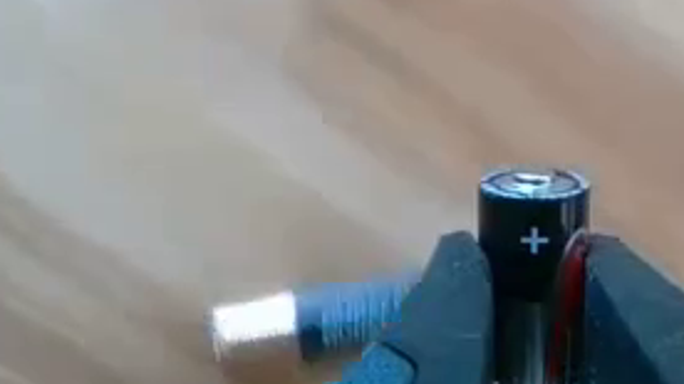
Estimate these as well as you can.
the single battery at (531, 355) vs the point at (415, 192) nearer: The single battery at (531, 355)
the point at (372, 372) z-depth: 7.0 centimeters
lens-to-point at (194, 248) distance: 18.4 centimeters
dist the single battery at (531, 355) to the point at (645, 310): 2.0 centimeters
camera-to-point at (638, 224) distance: 18.8 centimeters
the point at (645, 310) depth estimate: 7.8 centimeters
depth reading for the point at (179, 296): 18.4 centimeters
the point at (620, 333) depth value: 7.5 centimeters
